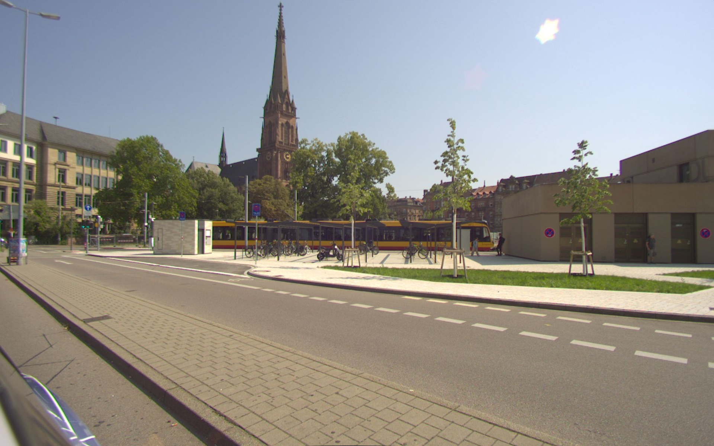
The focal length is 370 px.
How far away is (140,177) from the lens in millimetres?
69157

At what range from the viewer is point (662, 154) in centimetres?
2498

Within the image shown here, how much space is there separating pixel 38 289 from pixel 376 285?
9.33 meters

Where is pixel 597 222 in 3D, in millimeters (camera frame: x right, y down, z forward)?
(14426, 37, 21758)

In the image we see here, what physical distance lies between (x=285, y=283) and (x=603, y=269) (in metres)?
16.0

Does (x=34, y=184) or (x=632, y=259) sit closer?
(x=632, y=259)

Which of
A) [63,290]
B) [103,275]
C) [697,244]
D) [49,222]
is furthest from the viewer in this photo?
[49,222]

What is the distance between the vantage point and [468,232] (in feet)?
102

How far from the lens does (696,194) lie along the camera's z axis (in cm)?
2100

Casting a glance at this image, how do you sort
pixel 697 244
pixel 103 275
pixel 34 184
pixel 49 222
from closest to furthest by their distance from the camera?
1. pixel 103 275
2. pixel 697 244
3. pixel 49 222
4. pixel 34 184

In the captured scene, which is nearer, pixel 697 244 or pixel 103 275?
pixel 103 275

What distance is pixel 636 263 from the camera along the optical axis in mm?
21129

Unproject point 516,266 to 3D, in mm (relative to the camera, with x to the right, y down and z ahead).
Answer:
(9183, 2426, 20598)

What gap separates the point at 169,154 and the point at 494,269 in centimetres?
7279

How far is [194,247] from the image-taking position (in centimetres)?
3028

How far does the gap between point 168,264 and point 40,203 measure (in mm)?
70597

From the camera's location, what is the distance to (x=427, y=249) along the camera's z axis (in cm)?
3160

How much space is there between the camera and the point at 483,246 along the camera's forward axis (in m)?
38.0

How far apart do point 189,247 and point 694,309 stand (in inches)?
1194

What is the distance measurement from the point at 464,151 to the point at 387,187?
56647 millimetres

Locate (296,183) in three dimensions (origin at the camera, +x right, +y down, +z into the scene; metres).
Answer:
(-10.03, -6.85, 67.72)

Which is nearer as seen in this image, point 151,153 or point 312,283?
point 312,283

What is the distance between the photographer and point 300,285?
12.0m
